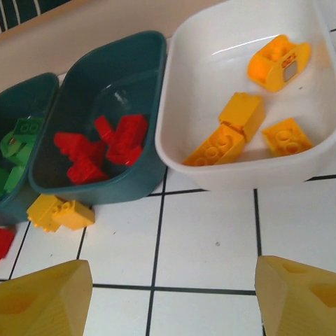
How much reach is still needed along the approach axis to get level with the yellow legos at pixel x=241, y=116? About 20.7 cm.
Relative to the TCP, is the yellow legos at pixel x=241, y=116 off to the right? Yes.
